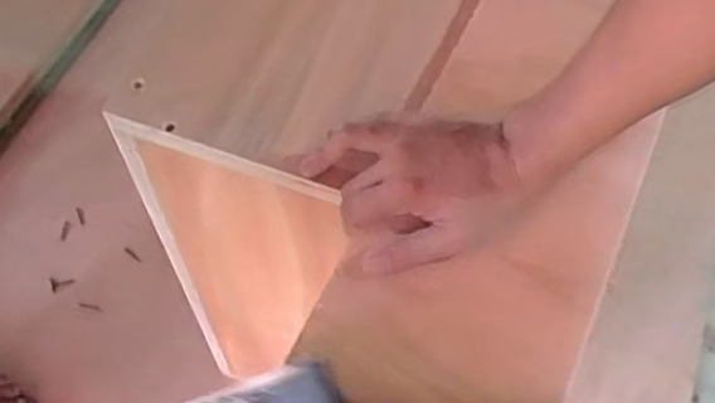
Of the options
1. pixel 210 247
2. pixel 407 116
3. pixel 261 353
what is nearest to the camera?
pixel 407 116

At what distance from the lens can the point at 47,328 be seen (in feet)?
3.86

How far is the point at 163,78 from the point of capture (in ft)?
4.35

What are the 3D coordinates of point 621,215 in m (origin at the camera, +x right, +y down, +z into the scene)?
(0.182, 0.010, 0.529)

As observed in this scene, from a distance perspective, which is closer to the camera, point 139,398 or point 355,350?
point 355,350

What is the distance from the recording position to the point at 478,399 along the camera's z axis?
0.46 metres

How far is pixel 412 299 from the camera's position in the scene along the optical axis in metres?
0.50

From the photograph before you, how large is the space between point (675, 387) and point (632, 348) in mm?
84

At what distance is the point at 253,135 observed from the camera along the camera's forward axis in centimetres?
56.9

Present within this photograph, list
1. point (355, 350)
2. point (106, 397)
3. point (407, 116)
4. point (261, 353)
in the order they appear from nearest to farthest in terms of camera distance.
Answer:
point (355, 350)
point (407, 116)
point (261, 353)
point (106, 397)

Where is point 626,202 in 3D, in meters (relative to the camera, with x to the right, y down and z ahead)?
(0.188, 0.000, 0.535)

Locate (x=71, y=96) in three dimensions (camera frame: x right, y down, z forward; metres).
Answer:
(-0.495, -0.182, 1.323)

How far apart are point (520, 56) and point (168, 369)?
811 millimetres

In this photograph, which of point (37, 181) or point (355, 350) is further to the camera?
point (37, 181)

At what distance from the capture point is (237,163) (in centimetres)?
57.2

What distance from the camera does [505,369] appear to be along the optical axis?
1.552 feet

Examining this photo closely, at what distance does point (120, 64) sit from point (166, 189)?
760 mm

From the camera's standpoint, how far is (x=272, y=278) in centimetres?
74.3

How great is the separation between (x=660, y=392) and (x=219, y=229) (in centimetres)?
80.1

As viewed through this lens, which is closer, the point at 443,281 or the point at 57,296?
the point at 443,281

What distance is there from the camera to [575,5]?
59.8 cm

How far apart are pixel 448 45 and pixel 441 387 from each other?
274 millimetres

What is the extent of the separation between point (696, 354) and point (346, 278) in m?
0.92
